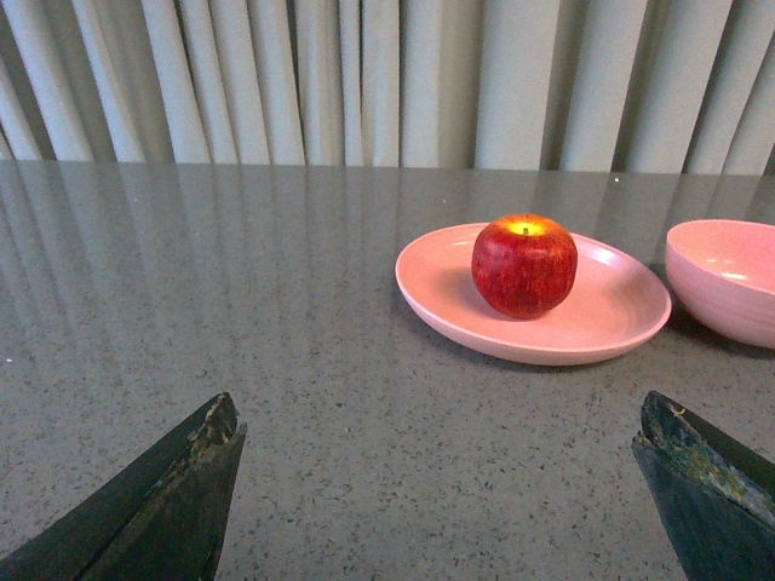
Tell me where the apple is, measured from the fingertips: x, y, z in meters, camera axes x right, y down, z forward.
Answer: (0.080, -0.049, 0.206)
